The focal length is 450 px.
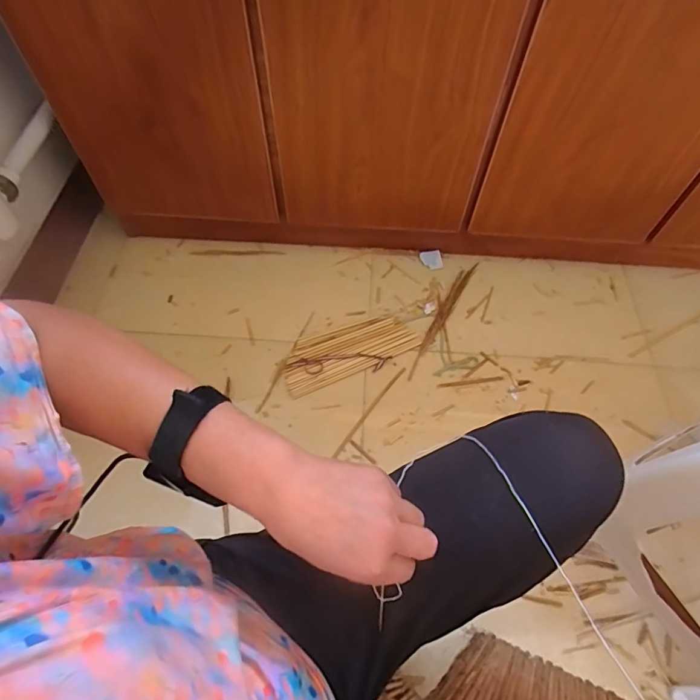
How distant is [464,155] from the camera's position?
31.50 inches

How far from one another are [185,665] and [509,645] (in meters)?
0.557

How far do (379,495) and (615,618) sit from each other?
0.602 metres

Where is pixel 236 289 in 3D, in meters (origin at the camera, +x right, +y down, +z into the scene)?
(-0.240, -0.127, 0.959)

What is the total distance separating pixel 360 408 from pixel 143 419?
557mm

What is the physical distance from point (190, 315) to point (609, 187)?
0.848 m

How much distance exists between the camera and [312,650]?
37.6 cm

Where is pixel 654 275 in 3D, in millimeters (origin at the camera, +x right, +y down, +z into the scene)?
(681, -167, 1011)

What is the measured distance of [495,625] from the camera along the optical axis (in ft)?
2.216

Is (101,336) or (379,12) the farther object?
(379,12)

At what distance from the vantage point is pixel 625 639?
661mm

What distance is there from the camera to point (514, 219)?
90.9 cm

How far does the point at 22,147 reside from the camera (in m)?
0.718

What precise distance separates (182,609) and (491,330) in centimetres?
78.0

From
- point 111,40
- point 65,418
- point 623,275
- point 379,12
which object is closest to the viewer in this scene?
point 65,418

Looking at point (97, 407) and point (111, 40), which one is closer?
point (97, 407)

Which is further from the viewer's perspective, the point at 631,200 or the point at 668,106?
the point at 631,200

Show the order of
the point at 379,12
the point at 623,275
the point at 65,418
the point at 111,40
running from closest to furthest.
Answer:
the point at 65,418 → the point at 379,12 → the point at 111,40 → the point at 623,275

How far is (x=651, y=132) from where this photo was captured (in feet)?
2.479

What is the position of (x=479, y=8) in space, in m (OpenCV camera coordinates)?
(0.178, -0.470, 0.622)

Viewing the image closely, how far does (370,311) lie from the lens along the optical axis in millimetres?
945

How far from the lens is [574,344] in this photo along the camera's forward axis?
0.919 meters

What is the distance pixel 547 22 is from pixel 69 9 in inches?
26.75
